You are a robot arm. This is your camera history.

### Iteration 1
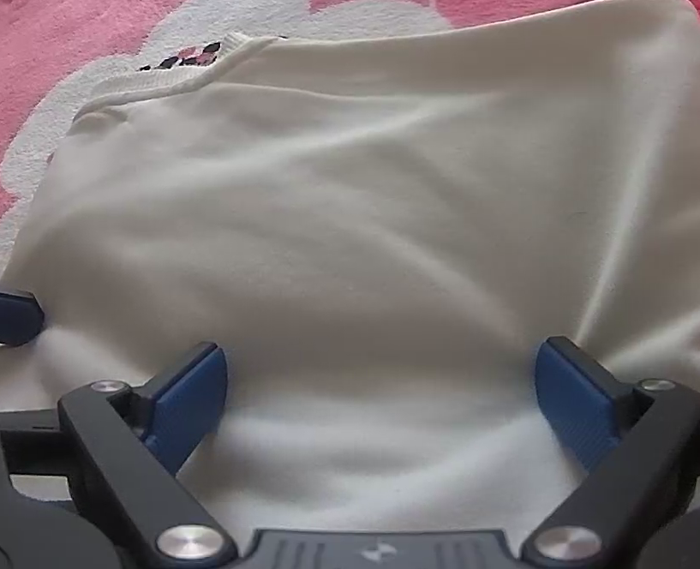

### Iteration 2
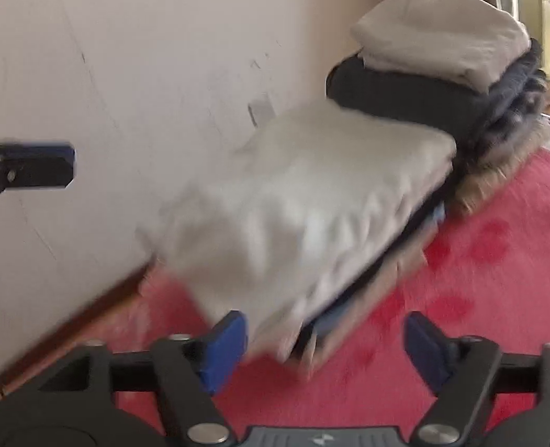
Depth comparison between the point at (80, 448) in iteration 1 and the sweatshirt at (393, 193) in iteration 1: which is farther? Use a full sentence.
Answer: Comparing how far the point at (80, 448) in iteration 1 and the sweatshirt at (393, 193) in iteration 1 are from the camera, the farther is the sweatshirt at (393, 193) in iteration 1.
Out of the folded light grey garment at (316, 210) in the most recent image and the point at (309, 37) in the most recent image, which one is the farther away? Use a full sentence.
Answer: Of the folded light grey garment at (316, 210) in the most recent image and the point at (309, 37) in the most recent image, the more remote from the camera is the point at (309, 37) in the most recent image.
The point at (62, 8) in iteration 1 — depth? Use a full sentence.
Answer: Looking through the camera, the point at (62, 8) in iteration 1 is about 42.4 cm away.
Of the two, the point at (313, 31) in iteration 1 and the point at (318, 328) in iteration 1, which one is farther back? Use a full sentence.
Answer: Comparing how far the point at (313, 31) in iteration 1 and the point at (318, 328) in iteration 1 are from the camera, the farther is the point at (313, 31) in iteration 1.
